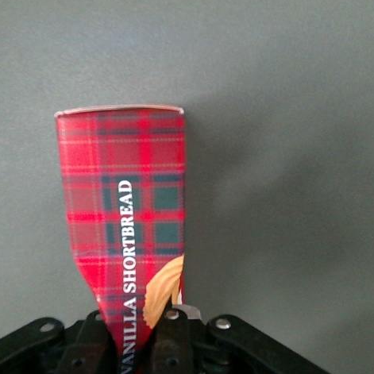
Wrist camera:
* **the slim red tartan carton located at [124, 209] observed depth (inches):** 4
* **the spot at [229, 24] or the spot at [111, 239] farther away:** spot at [229, 24]
* **depth offset the spot at [278, 283] relative to the spot at [100, 229] (inches):** 5
